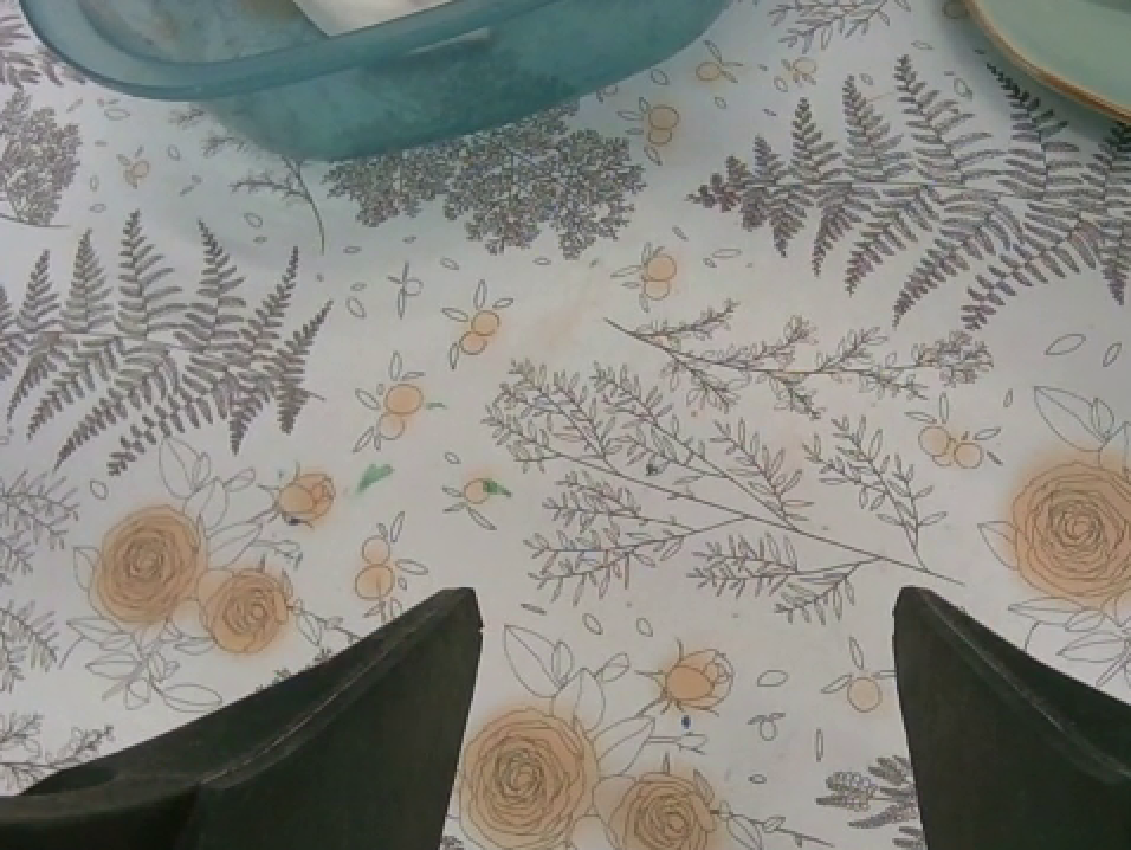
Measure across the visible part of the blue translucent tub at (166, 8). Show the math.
Actual size ~ 19.7 cm
Edge pixels: (41, 36), (696, 36)
Size in the image = 696 - 41 = 655 px
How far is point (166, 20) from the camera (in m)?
0.375
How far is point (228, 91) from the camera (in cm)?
25.3
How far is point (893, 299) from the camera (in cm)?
29.0
